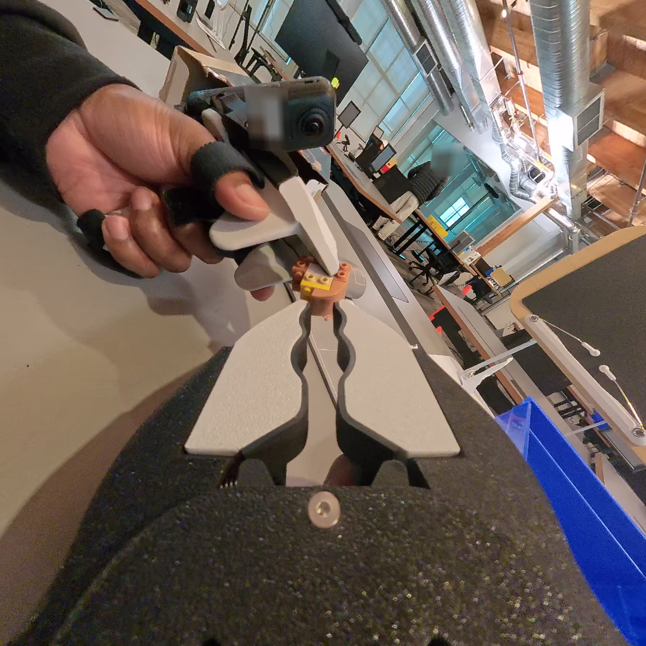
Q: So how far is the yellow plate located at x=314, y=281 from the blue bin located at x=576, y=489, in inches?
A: 15.8 inches
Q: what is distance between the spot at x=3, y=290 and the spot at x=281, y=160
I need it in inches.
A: 6.3 inches
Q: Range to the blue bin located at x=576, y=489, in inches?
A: 12.3 inches
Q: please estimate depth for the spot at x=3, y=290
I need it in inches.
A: 5.5 inches
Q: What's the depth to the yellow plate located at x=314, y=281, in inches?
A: 5.8 inches
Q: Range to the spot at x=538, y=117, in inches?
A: 179.1 inches
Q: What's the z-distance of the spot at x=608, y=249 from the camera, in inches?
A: 17.5 inches
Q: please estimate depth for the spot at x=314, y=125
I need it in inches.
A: 8.5 inches
